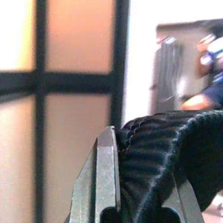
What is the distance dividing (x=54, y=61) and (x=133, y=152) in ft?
2.658

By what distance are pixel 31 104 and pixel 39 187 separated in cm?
32.1

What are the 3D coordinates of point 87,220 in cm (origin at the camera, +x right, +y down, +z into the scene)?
(-0.6, 2.9, 6.5)

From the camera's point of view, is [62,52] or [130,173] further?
[62,52]

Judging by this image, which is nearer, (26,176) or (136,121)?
(136,121)

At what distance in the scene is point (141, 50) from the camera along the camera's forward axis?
40.23 inches

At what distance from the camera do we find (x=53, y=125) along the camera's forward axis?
0.883 meters

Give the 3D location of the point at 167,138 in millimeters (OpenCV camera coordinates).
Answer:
(19, 9, 80)

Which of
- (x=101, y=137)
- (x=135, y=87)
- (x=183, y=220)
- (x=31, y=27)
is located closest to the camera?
(x=183, y=220)

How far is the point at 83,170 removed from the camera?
0.083m

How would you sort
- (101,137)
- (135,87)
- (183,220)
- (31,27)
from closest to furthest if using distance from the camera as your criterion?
(183,220) < (101,137) < (31,27) < (135,87)

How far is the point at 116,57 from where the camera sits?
0.931m

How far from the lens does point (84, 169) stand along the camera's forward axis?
3.26 inches

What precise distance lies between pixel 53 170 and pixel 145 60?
604mm

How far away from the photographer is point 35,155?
876 mm

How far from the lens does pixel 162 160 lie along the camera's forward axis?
0.244 ft

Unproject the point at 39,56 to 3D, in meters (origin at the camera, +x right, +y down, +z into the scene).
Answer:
(-0.252, -0.192, 0.816)

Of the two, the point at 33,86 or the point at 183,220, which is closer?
the point at 183,220

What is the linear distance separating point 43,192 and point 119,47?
63.2cm

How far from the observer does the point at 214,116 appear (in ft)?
0.292

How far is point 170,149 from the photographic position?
7.6cm

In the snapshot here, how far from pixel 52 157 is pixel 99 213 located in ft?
2.882

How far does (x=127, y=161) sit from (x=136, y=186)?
0.040 feet
